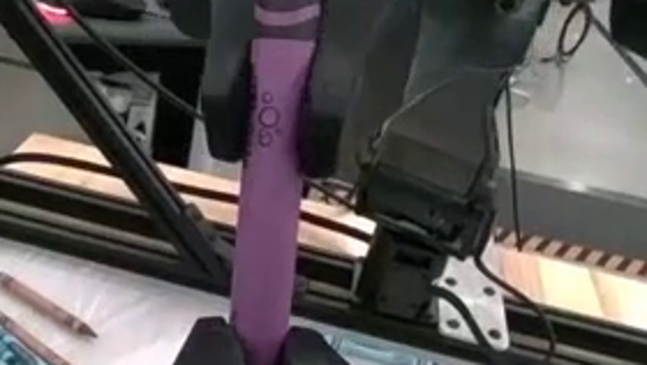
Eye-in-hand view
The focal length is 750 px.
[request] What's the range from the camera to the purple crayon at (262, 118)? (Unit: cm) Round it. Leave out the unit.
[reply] 10
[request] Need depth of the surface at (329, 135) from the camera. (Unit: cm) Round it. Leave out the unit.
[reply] 11
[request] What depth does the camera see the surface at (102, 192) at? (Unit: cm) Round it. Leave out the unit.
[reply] 63
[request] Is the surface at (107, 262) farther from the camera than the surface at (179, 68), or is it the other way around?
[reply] surface at (179, 68)
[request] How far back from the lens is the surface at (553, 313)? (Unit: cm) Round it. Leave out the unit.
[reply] 64
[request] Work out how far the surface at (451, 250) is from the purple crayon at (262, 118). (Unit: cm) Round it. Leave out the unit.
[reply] 46
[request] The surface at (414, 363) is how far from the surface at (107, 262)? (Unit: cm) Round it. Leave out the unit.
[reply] 25
